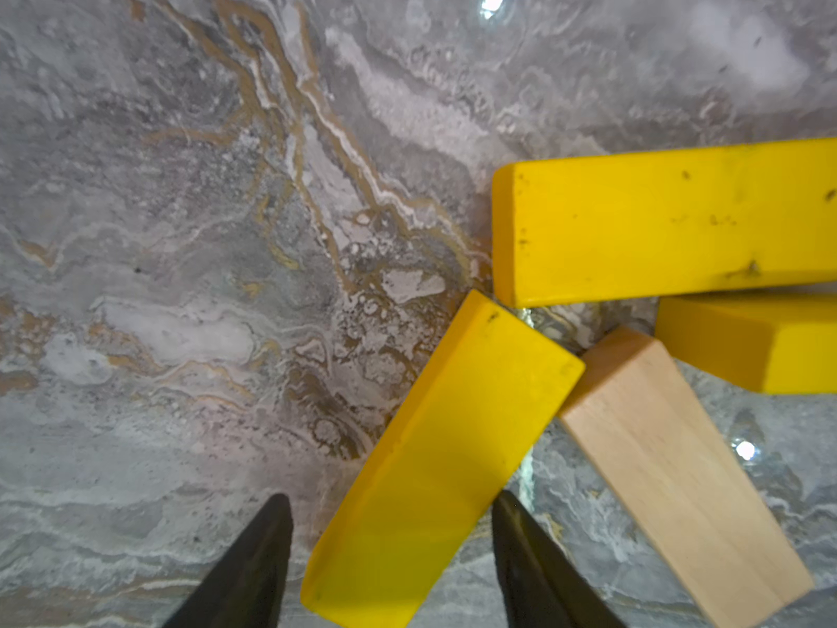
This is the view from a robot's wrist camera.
> For the wooden block near (635, 417), what's the left/right correction for the gripper (cm)? Roughly is fine. Answer in JSON. Positive means right.
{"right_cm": 6}
> Quick one: gripper-relative move to the yellow building block near (496, 382), all three components (cm)? Roughly is fine. Answer in JSON. Count right and down and forward as positive.
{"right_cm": 2, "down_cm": -4, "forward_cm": 0}
> In the gripper's own coordinates, how far up or down is the wooden block near (635, 417) from its approach axis (cm)? Roughly is fine. Answer in JSON. Positive means down.
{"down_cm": -3}
